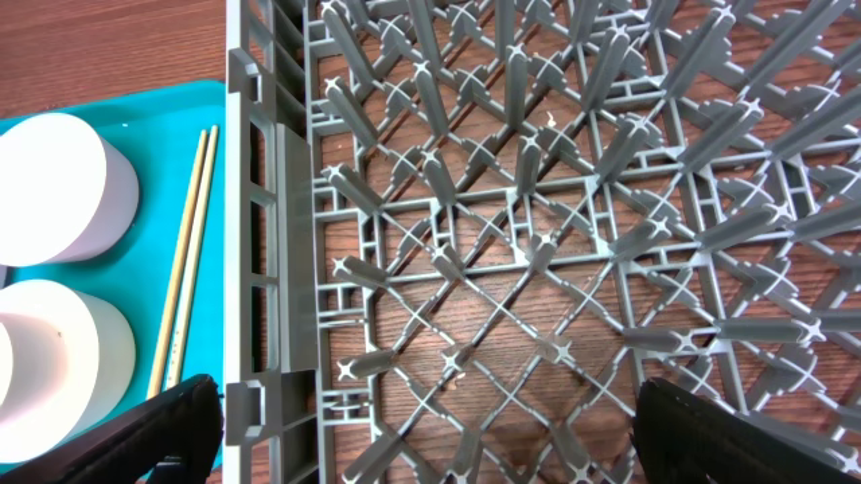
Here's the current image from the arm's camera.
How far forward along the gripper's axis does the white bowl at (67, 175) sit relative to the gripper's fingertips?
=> 23.7 cm.
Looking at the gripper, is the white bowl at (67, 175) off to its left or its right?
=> Left.
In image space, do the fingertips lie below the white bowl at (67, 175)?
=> Yes.
